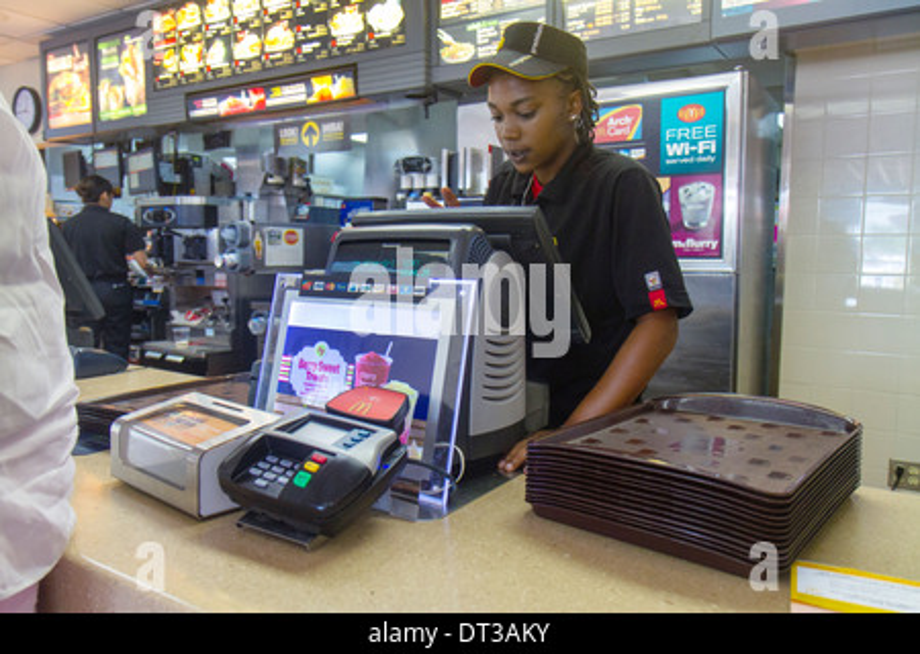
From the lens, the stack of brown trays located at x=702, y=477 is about 1.13m away.
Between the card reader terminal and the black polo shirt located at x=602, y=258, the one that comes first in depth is the card reader terminal.
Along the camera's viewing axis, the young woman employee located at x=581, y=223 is 1.74m out.
